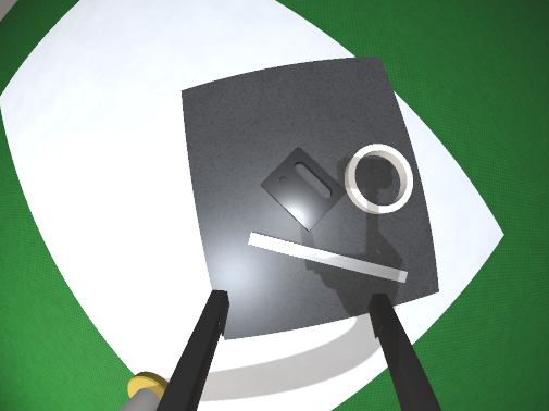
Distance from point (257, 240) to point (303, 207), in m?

0.076

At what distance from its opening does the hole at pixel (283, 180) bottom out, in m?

0.006

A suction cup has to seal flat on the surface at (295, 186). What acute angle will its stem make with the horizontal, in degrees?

90

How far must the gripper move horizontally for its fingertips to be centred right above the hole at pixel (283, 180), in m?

0.103

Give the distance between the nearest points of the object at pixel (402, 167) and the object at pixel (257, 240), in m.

0.066

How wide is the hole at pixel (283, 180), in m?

0.011

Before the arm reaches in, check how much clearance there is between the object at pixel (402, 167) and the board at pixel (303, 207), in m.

0.004

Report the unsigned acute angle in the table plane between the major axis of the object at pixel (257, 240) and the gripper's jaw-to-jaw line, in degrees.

13

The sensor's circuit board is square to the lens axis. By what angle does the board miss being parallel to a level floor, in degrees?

7

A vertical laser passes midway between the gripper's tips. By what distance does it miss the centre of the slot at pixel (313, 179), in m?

0.107

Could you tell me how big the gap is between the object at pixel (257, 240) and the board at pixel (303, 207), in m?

0.020

